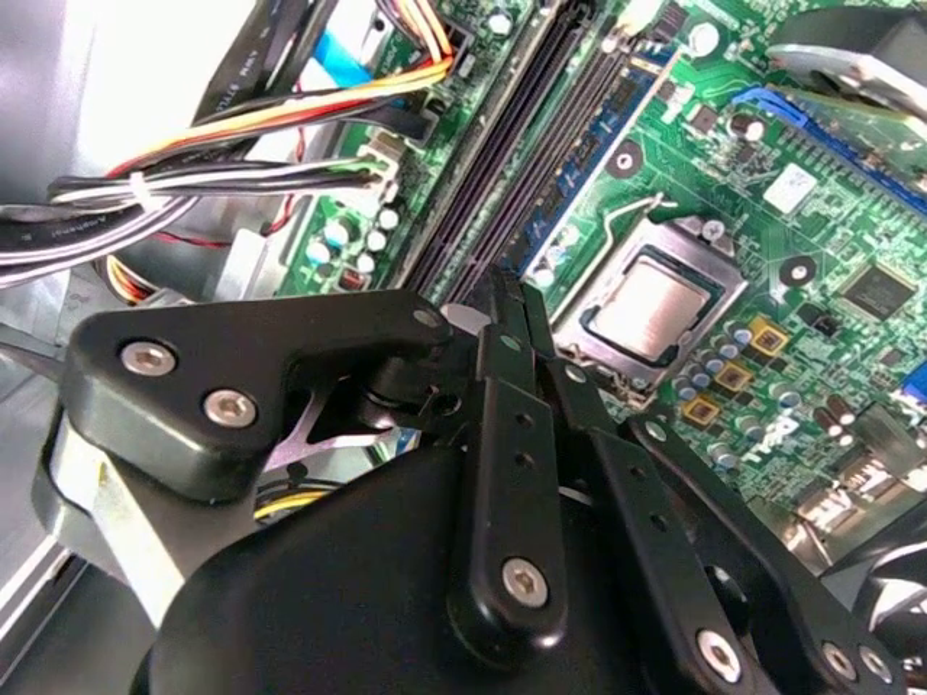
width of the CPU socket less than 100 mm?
yes
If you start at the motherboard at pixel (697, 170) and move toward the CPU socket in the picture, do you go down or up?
down
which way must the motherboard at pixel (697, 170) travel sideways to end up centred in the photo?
left
